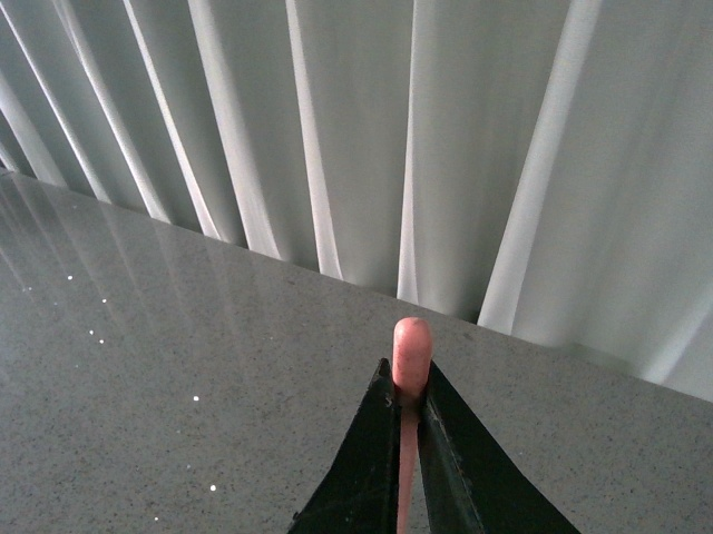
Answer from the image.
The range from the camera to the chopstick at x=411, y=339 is 85 mm.
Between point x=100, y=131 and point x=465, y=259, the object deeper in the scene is point x=100, y=131.
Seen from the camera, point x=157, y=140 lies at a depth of 745 mm.
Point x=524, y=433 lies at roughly 456 mm from the camera.
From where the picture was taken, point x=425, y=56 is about 405 mm away.
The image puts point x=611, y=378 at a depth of 503 mm.
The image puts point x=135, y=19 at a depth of 552 mm.
